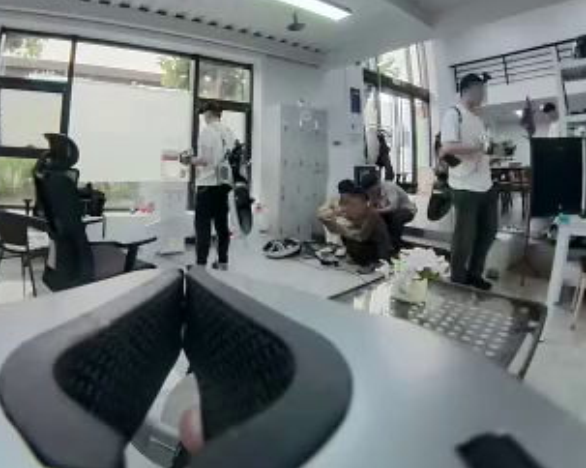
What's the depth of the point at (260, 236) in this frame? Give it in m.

3.87 meters

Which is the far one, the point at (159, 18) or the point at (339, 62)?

the point at (339, 62)

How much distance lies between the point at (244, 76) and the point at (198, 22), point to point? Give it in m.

1.15 meters

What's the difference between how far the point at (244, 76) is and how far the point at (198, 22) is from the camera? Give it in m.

1.03 meters

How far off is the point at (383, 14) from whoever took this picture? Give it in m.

2.94 meters

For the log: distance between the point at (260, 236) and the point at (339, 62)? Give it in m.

2.88 meters

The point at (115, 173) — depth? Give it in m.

3.02 meters

